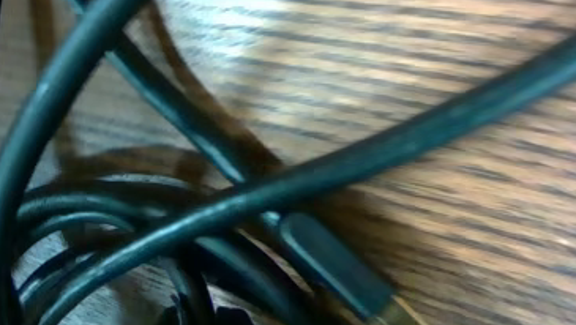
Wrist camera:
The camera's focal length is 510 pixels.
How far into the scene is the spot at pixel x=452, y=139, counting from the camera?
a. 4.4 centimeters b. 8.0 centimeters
b. 8.0 centimeters
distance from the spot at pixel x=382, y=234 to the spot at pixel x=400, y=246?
0.3 centimeters
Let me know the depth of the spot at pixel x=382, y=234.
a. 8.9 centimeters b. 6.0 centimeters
a. 8.9 centimeters
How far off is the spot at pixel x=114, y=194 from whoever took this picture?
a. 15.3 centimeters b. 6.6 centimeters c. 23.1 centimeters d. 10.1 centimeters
d. 10.1 centimeters
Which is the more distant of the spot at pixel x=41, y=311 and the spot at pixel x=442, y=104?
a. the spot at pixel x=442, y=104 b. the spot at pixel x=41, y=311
b. the spot at pixel x=41, y=311
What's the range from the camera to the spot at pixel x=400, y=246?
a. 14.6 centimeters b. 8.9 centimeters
b. 8.9 centimeters
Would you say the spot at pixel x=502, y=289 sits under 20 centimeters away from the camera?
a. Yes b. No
a. Yes
